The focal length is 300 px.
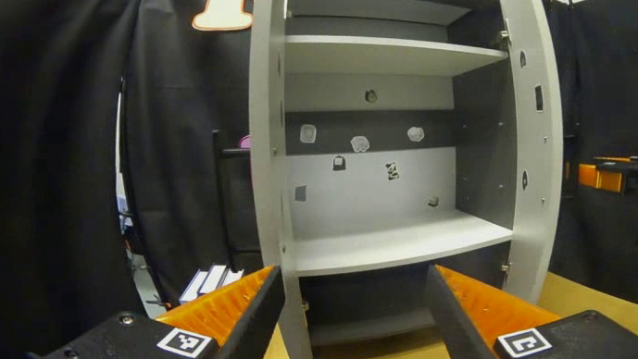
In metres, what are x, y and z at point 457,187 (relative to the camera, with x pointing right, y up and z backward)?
(0.398, -0.035, -0.789)

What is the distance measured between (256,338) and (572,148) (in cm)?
130.1

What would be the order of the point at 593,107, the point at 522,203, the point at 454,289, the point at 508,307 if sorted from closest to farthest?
the point at 508,307
the point at 454,289
the point at 522,203
the point at 593,107

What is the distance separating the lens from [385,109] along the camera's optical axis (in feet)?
2.446

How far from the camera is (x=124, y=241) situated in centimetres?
70.6

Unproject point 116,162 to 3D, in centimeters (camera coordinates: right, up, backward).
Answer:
(-56.9, 3.0, -68.7)

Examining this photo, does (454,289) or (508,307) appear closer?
(508,307)

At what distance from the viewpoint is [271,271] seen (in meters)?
0.155

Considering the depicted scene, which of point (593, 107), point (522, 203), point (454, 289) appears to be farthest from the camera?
point (593, 107)

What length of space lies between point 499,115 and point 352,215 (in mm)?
471

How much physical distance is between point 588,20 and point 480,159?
0.950 meters

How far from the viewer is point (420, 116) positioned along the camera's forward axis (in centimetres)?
75.6

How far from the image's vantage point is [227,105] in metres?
0.741

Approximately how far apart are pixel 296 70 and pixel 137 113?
18.00 inches

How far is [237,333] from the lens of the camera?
9.2 centimetres

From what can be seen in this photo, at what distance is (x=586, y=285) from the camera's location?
30.70 inches

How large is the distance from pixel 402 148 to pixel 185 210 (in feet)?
2.089

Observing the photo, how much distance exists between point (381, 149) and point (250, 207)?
1.340 feet

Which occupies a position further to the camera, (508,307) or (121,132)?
(121,132)

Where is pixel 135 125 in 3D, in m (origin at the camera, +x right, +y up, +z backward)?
(-0.507, 0.145, -0.686)

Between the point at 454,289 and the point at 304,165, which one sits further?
the point at 304,165

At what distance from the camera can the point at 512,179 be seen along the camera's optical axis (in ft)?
1.737

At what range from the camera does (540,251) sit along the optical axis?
398 mm
